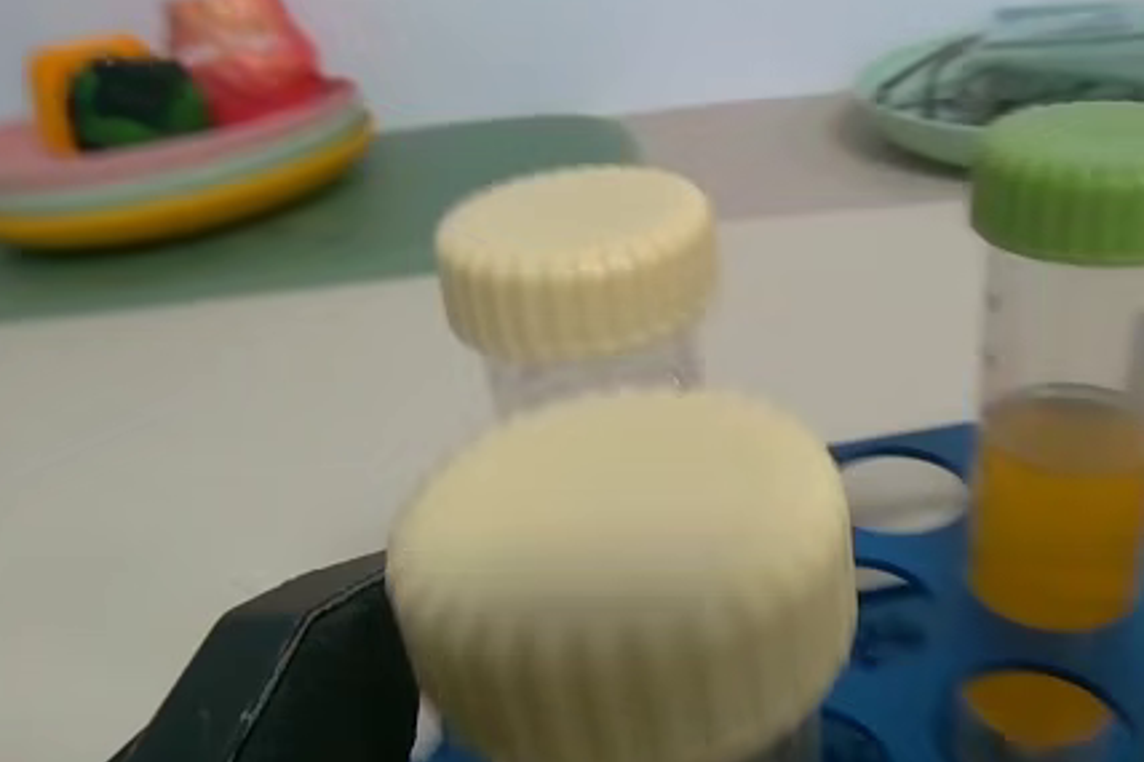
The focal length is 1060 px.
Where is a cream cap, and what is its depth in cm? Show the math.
Location: (618, 584)
Edges: (396, 614), (851, 569)
Apparent span = sqrt((851 - 396)^2 + (614 - 569)^2) = 457 px
Real span: about 3.2 cm
Depth = focal length * real span / apparent span = 1060 * 3.2 / 457 = 7.4 cm
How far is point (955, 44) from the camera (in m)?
0.527
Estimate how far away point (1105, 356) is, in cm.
14.3
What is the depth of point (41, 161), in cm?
48.0
